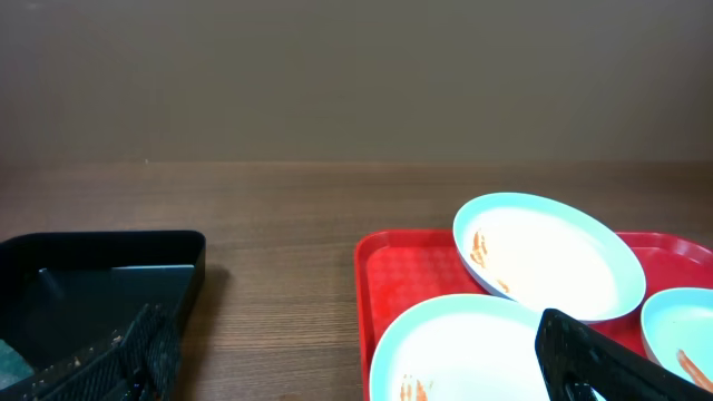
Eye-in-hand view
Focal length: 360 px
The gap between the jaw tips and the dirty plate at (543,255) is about 37.4 cm.
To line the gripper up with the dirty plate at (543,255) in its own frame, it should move 20.8 cm right and 16.0 cm down.
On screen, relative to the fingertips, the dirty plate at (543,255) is higher.
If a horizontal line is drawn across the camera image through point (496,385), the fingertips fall above it.
